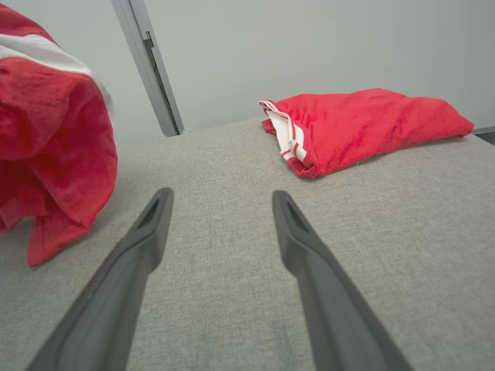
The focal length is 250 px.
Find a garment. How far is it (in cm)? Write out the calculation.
Pixel: (335, 129)
Endpoints: (278, 140), (457, 112)
Size in pixels = sqrt((457 - 278)^2 + (140 - 112)^2) = 181 px
Physical size: about 20.2 cm
Distance from the camera = focal length * physical size / size in pixels = 250 * 20.2 / 181 = 27.9 cm
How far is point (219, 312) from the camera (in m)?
0.169
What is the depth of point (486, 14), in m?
0.556
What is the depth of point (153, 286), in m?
0.192
